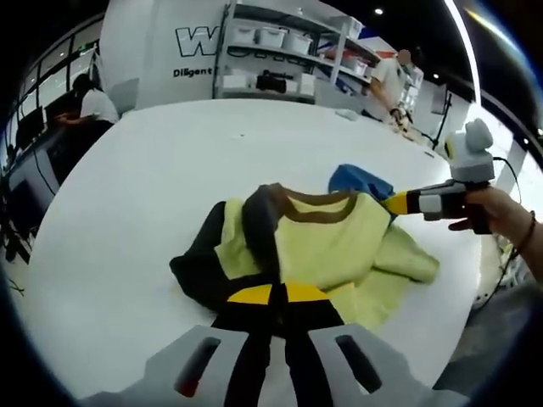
the point at (293, 225) camera distance:
0.6 ft
true distance the point at (225, 216) to the point at (345, 90):
12.2 ft
the point at (197, 66) camera range:
5.5 ft
far object the point at (225, 216) vs the point at (254, 86):
The point at (254, 86)
direct distance the point at (187, 108)–the point at (293, 225):
2.3 ft
less depth (the point at (345, 90) vs the point at (259, 72)):
The point at (259, 72)
